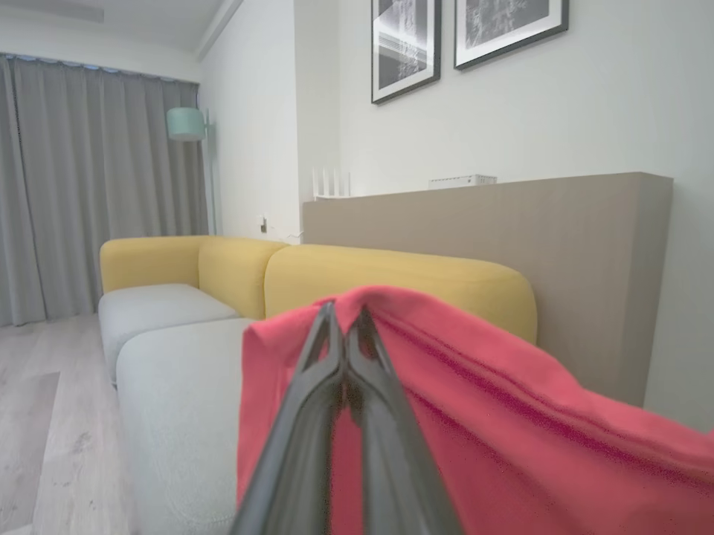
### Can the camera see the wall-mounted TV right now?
No.

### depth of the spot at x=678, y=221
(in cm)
It's roughly 93.4 cm from the lens.

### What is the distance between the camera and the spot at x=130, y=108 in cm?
315.4 cm.

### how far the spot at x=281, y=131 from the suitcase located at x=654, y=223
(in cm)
I can't find the suitcase in this picture.

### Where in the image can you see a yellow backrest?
x=387, y=274

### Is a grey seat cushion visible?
Yes.

